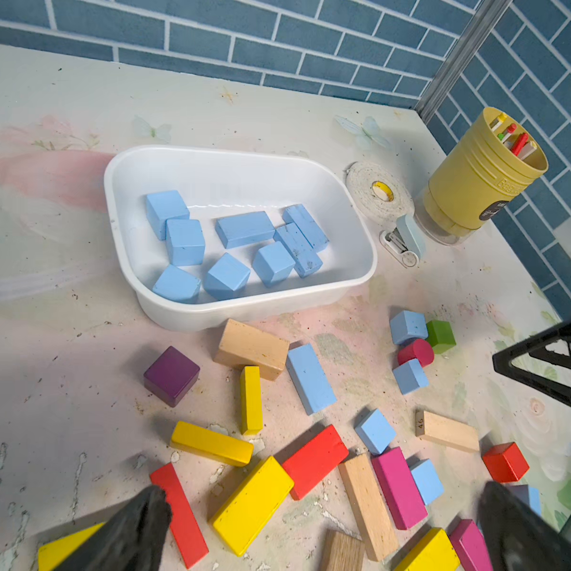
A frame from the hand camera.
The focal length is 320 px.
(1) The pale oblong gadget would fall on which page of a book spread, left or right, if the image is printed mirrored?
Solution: left
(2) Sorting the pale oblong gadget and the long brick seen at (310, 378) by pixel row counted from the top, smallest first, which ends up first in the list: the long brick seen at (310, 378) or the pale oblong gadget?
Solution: the pale oblong gadget
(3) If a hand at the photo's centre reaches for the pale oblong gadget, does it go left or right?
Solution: right
